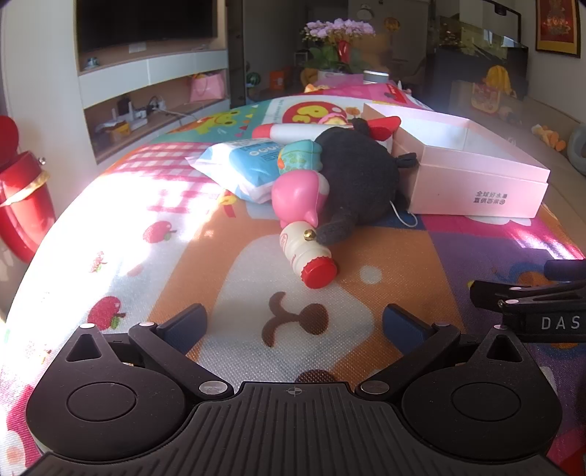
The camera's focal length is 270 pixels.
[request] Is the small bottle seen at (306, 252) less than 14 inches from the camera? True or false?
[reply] true
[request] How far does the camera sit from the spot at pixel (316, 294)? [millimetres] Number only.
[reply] 169
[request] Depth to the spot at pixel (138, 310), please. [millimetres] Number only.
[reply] 153
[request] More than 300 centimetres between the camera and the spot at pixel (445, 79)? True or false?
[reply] false
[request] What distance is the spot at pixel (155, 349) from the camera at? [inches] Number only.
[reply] 3
